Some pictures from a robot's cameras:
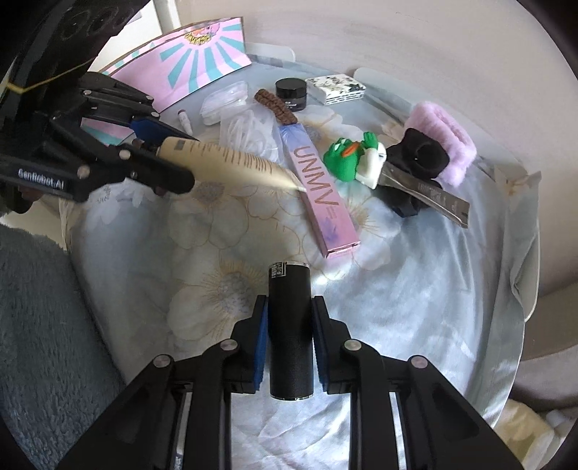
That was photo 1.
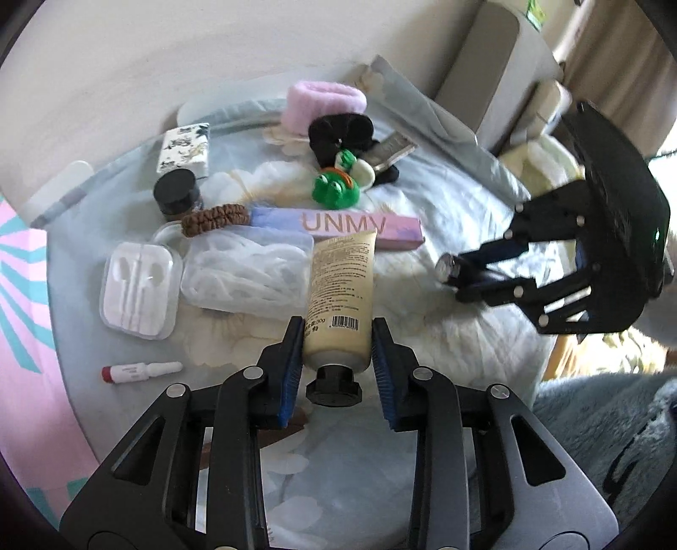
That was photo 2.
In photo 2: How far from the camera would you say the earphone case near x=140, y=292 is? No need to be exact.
Its depth is about 13 cm.
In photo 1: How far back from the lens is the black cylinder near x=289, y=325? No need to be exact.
Close to 11 cm.
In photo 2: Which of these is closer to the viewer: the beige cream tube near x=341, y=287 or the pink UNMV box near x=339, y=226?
the beige cream tube
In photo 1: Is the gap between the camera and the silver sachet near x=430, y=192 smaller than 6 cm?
No
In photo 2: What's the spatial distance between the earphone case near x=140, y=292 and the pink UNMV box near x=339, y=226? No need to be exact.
Around 15 cm.
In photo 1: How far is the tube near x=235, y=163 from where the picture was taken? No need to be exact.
About 12 cm from the camera.
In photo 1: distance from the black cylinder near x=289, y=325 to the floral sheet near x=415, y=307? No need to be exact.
Around 9 cm.
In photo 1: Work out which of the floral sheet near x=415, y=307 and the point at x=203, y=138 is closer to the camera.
I'd say the floral sheet near x=415, y=307.
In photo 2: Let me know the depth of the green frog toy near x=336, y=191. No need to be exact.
The green frog toy near x=336, y=191 sits about 19 cm away.
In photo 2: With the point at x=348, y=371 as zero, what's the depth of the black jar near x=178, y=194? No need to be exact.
The gap is 5 cm.
